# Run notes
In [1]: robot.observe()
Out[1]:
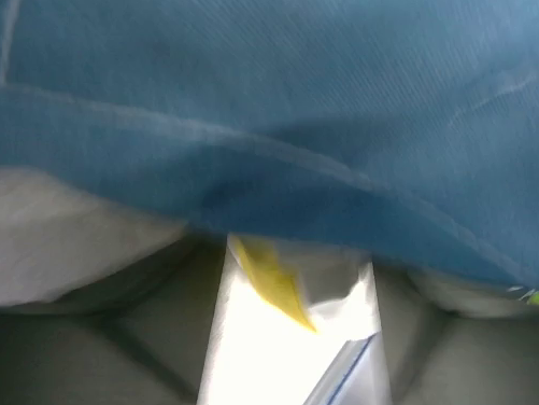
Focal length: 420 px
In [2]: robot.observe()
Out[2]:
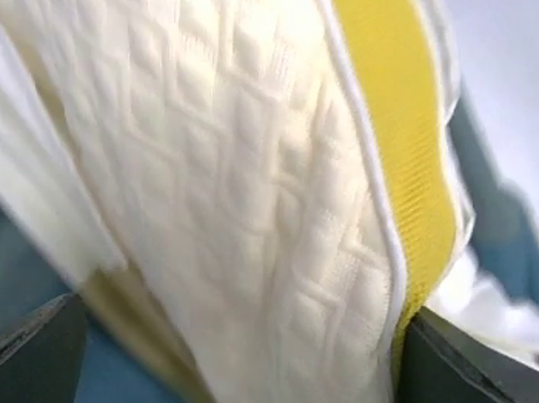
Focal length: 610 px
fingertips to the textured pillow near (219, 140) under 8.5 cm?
Yep
